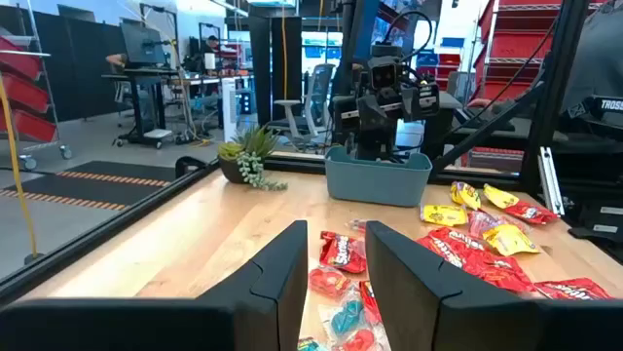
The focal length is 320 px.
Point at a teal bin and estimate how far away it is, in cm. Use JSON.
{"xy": [375, 181], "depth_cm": 59.1}
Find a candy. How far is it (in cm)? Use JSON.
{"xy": [449, 215], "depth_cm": 55.2}
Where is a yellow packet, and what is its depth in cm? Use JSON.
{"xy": [463, 193], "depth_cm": 62.8}
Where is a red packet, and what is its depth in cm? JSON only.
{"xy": [343, 253], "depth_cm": 41.9}
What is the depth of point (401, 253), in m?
0.08
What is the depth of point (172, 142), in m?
4.41
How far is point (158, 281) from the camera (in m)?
0.37
